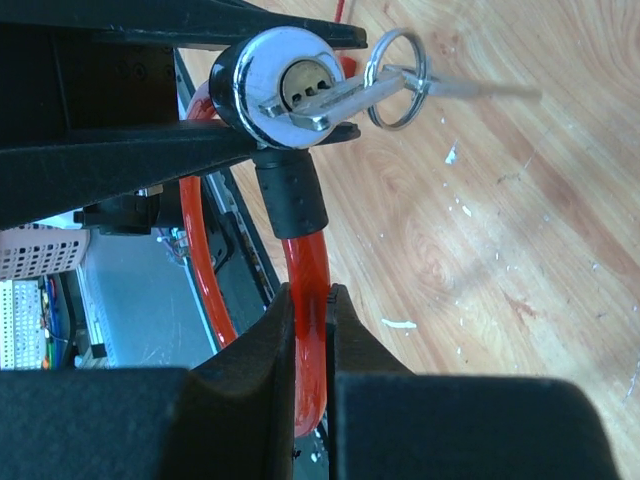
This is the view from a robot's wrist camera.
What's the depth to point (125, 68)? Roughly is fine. Around 149 mm.
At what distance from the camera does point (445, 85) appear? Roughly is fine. Roughly 312 mm.
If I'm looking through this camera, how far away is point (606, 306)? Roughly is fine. 239 mm, roughly.
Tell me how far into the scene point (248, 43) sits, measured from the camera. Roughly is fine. Approximately 102 mm.
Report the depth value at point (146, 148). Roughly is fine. Point (146, 148) sits about 122 mm away.
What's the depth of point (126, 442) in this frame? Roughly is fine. Somewhere near 31 mm.
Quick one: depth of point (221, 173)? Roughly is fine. That's 545 mm.
